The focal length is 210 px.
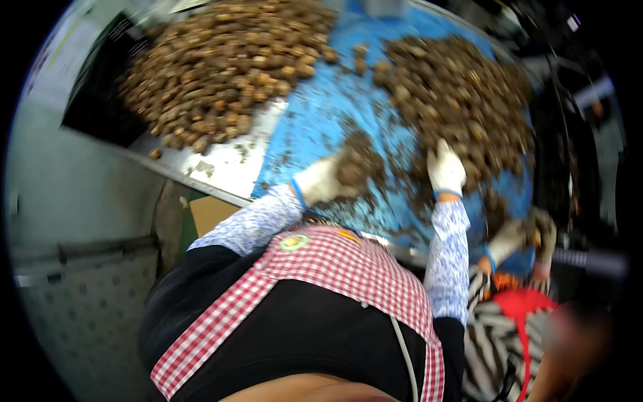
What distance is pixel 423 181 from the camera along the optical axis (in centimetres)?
50.7

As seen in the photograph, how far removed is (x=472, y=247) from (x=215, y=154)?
832mm

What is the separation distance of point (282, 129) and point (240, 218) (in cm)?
30.3

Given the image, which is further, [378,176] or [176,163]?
[176,163]

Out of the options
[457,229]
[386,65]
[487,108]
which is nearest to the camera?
[457,229]

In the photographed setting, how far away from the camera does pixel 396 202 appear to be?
0.511m

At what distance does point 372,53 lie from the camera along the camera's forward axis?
1.747 ft

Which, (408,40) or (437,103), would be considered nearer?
(437,103)

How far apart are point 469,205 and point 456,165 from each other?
0.733 ft

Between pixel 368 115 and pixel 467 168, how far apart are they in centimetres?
30.7

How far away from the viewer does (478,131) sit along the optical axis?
1.356 feet

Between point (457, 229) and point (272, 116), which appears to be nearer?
point (457, 229)

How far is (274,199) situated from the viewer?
37.6cm

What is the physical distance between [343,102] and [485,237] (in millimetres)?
598

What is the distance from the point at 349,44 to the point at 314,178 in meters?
0.500

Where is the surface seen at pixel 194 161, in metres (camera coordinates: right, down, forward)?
(-0.384, -0.116, 0.548)

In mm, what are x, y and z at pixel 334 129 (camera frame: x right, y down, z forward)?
(44, -191, 540)

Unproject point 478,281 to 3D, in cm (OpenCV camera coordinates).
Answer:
(35.0, 17.9, 32.3)

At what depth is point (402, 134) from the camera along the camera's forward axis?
1.710 ft

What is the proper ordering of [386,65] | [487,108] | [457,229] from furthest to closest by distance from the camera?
[386,65] → [487,108] → [457,229]

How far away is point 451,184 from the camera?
358 mm

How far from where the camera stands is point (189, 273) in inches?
6.74

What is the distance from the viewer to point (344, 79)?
54.0 centimetres
